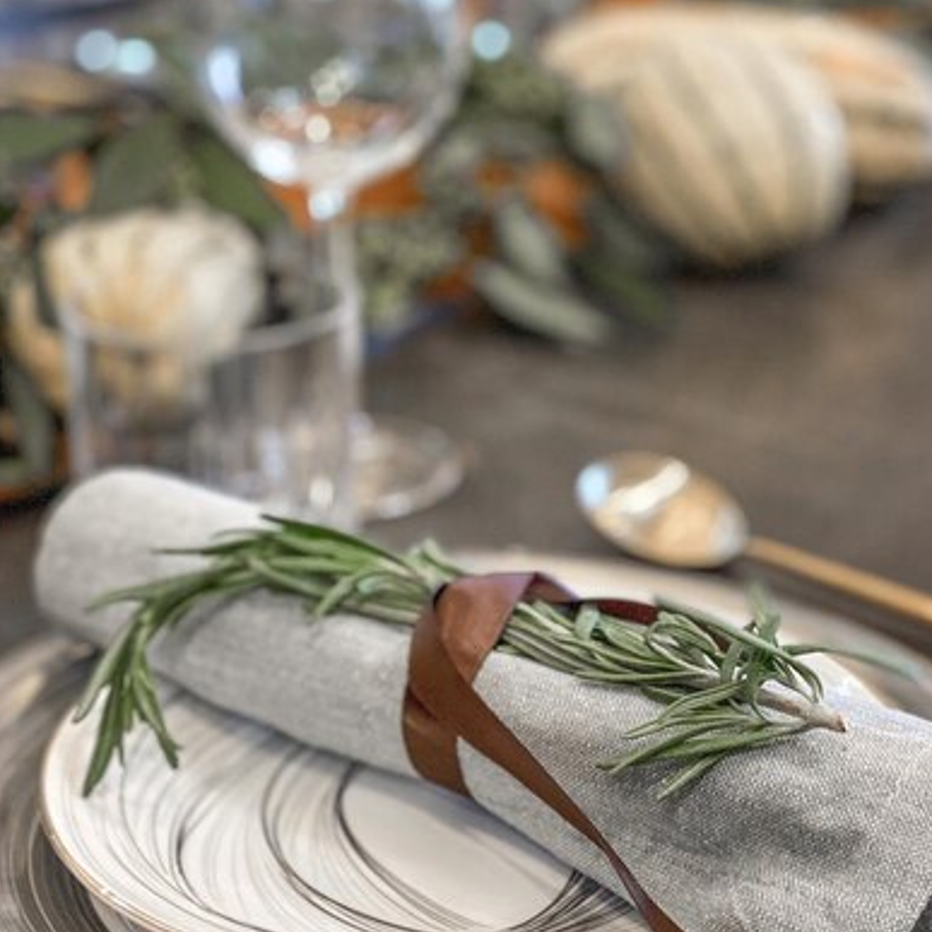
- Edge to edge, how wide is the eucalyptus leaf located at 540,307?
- 18 mm
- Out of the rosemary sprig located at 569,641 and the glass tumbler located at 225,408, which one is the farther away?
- The glass tumbler
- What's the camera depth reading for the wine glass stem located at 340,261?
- 1015 mm
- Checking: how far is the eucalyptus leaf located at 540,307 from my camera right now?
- 1148 mm
